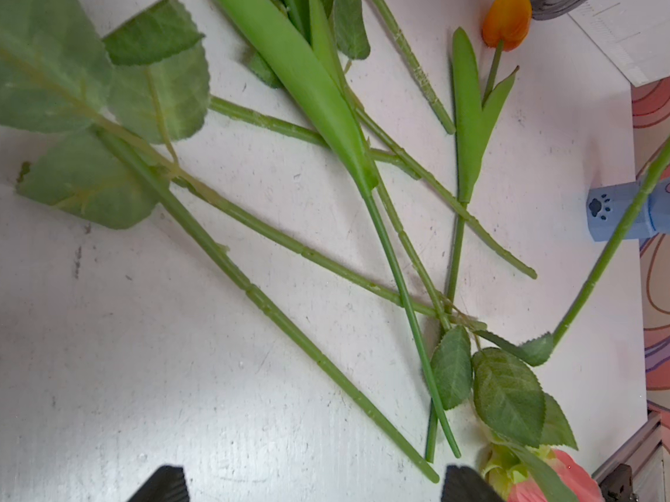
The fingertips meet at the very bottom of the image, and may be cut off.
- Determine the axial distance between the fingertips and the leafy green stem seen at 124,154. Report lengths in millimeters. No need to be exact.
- Approximately 66 millimetres
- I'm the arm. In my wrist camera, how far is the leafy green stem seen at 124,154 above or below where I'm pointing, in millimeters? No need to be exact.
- 61 millimetres up
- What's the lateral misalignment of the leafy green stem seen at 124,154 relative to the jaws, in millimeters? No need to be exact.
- 60 millimetres to the left
